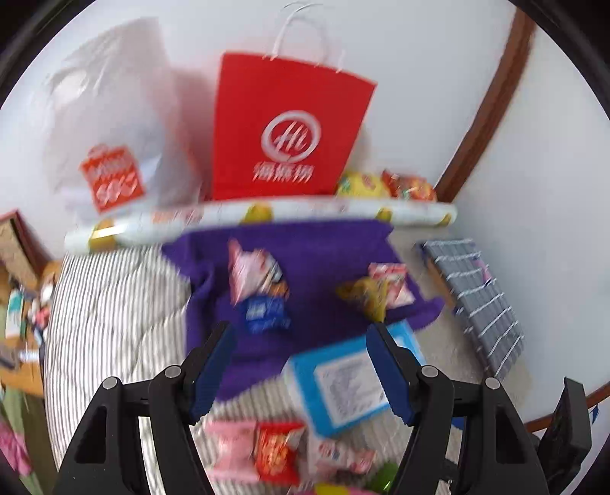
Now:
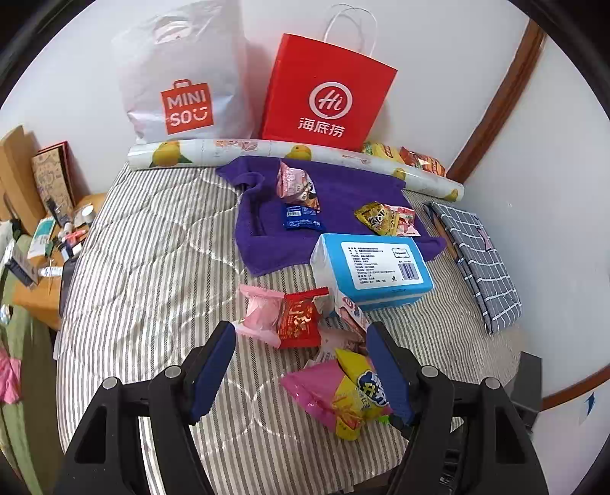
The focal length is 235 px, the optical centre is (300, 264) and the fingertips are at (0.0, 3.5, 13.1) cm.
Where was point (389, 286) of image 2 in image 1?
[375, 407]
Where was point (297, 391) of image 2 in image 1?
out of view
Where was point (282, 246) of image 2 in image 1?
[247, 361]
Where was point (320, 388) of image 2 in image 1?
out of view
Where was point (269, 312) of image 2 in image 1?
[242, 446]
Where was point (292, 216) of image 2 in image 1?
[254, 317]
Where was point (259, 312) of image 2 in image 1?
[230, 452]
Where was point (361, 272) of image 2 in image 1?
[341, 402]
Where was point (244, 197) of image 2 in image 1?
[193, 303]
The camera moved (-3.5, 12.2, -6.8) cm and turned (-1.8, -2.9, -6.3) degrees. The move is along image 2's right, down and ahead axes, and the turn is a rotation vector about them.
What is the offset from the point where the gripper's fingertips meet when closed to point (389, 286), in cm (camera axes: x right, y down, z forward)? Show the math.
In image 1: (375, 407)
Lens distortion: too large to triangulate
Estimated depth ~ 26.5 cm
Right of the camera ~ 10.5 cm
Down from the camera ~ 2.7 cm
From the fingertips = (right, down, depth) - fingertips = (10.5, 2.7, 26.5) - (0.0, 3.5, 13.1) = (10.5, -0.8, 13.4) cm
Is that point where the fingertips would close? no
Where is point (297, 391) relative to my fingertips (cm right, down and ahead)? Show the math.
In image 1: out of view, so can't triangulate
Estimated depth ~ 20.3 cm
Right of the camera ~ -0.3 cm
Down from the camera ~ 12.3 cm
From the fingertips = (right, down, depth) - fingertips = (-0.3, 12.3, 20.3) - (0.0, 3.5, 13.1) = (-0.3, 8.8, 7.2) cm
Is that point where the fingertips would close? no
